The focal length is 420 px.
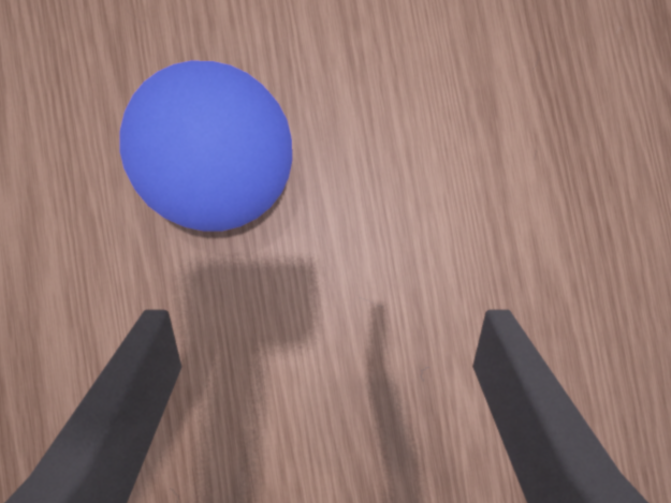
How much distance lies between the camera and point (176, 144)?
119 millimetres

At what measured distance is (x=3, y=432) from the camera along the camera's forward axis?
0.16 metres

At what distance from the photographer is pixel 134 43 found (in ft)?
0.57

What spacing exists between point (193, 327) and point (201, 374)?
0.02 metres

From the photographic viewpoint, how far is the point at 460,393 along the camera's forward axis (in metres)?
0.18

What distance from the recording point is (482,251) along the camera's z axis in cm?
18.2

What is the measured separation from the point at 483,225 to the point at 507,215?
0.01 meters

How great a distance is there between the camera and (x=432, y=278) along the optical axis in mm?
179

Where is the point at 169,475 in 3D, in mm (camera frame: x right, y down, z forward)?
(-66, 89, 168)

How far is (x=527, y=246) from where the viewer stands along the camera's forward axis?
0.601ft

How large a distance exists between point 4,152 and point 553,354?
0.24 m

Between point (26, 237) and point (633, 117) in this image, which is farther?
point (633, 117)

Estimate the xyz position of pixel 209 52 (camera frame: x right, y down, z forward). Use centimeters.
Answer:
(-5.3, -8.4, 17.7)

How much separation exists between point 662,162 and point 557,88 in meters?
0.06

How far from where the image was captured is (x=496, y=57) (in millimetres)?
186
